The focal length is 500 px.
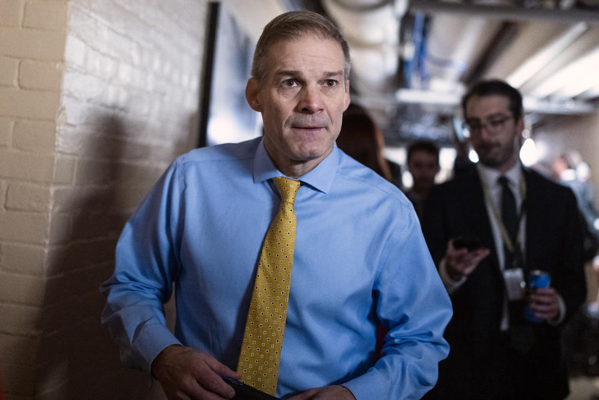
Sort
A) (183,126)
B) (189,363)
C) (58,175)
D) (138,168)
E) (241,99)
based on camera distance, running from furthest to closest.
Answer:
(241,99) > (183,126) > (138,168) > (58,175) > (189,363)

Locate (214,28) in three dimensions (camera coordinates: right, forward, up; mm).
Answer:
(-397, 2330, 799)

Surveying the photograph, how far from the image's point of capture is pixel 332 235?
3.97 feet

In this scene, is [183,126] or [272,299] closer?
[272,299]

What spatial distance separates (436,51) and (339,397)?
524 centimetres

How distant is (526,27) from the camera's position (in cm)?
455

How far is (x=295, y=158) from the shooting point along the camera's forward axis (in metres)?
1.19

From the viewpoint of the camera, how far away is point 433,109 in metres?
9.19

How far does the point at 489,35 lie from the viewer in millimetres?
5070

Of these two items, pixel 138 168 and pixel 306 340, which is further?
pixel 138 168

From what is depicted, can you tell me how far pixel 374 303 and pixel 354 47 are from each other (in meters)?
3.31

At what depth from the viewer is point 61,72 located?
52.2 inches

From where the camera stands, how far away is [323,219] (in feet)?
4.01

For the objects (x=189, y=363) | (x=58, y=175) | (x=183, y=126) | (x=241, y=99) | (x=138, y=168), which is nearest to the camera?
(x=189, y=363)

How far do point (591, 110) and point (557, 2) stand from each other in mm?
4005

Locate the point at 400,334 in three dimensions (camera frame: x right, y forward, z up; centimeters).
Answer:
(25, 121, -32)

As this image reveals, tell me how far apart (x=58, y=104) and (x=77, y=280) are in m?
0.53

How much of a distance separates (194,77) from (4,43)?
98cm

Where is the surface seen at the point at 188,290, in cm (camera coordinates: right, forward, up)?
(-28, 125, -23)

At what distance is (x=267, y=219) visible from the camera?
4.03 feet

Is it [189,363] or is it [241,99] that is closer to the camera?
[189,363]

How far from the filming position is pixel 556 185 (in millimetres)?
1937

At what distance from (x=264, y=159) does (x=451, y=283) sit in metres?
0.89
